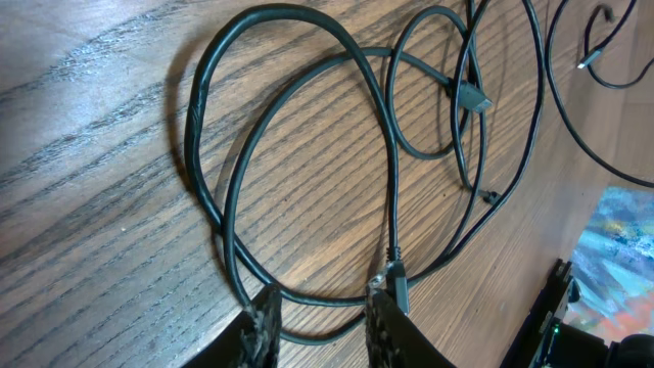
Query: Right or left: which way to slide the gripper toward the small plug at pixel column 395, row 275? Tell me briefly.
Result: My answer: right.
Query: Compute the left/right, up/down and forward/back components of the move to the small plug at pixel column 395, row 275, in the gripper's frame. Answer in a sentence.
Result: It's 3.9 cm to the right, 5.6 cm down and 7.5 cm forward in the gripper's frame.
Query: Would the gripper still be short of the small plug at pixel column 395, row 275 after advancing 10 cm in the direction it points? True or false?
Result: False.
